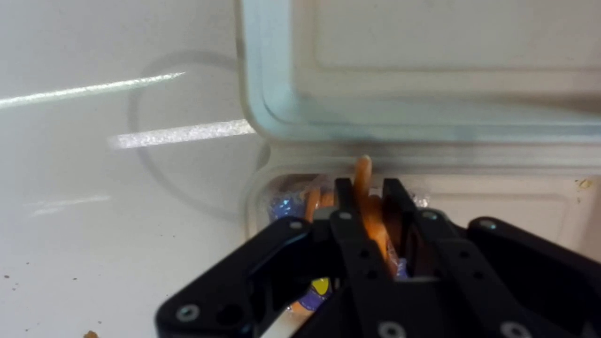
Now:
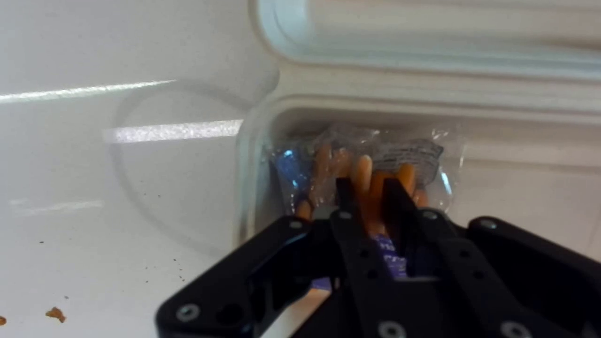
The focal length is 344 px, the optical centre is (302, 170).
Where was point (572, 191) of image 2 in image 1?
[532, 215]
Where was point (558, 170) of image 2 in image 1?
[519, 198]
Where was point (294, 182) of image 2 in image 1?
hidden
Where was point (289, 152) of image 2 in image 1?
[283, 202]
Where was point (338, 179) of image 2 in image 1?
moved
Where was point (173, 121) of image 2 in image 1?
[182, 174]
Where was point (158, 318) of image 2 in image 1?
on the gripper
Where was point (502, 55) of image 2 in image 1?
[460, 117]
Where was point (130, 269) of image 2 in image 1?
[152, 297]
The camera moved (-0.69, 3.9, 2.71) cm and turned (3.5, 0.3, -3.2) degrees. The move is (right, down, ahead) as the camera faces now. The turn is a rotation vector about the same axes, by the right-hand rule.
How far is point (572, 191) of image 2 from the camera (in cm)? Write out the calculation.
Same point in image 1: (532, 215)
Lens distortion: small
With the camera's turn undone = (532, 215) rotated by (-3.5, -0.3, 3.2) degrees = (528, 249)
Shift in y = 249 - 191 = 58 px
Pixels from centre = 249 - 170 = 79 px
Depth = (focal length * move down - pixels from centre * move ahead) / shift = (344 * 3.9 - 79 * 2.71) / 58 = (1341.6 - 214.09) / 58 = 1127.51 / 58 = 19.4 cm
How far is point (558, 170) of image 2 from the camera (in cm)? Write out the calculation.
Same point in image 1: (519, 198)
Lens distortion: small
With the camera's turn undone = (519, 198) rotated by (-3.5, -0.3, 3.2) degrees = (516, 231)
Shift in y = 231 - 170 = 61 px
Pixels from centre = 231 - 170 = 61 px
Depth = (focal length * move down - pixels from centre * move ahead) / shift = (344 * 3.9 - 61 * 2.71) / 61 = (1341.6 - 165.31) / 61 = 1176.29 / 61 = 19.3 cm
